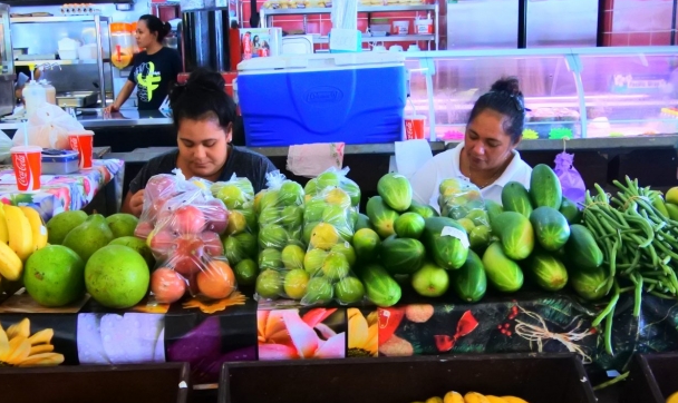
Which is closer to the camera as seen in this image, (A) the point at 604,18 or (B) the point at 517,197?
(B) the point at 517,197

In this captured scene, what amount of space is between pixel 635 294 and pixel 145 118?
4.22m

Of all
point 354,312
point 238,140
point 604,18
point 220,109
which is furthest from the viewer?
point 604,18

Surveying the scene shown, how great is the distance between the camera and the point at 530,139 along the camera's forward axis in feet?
14.1

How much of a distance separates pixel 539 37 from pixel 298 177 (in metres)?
4.57

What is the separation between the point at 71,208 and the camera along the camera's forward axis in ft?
9.70

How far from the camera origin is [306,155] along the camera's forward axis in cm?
410

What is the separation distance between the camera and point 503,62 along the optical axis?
5.13 meters

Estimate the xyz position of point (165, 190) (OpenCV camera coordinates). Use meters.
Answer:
(-0.46, -0.03, 1.91)

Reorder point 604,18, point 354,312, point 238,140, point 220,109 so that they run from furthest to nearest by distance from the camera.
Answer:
point 604,18, point 238,140, point 220,109, point 354,312

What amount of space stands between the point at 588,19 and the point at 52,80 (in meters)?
5.82

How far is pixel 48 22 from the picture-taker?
7945mm

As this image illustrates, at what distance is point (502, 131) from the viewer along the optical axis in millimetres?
3074

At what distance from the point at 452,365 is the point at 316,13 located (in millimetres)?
7575

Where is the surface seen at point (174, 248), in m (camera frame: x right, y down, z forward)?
(-0.40, 0.11, 1.73)

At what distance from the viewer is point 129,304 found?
64.2 inches

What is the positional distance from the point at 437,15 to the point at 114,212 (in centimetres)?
624

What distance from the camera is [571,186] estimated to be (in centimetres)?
319

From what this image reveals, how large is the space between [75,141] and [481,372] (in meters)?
2.41

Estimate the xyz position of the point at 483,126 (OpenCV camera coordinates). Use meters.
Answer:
(0.60, -0.31, 3.08)

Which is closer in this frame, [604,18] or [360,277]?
[360,277]

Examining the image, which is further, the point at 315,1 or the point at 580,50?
the point at 315,1

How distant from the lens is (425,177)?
11.2ft
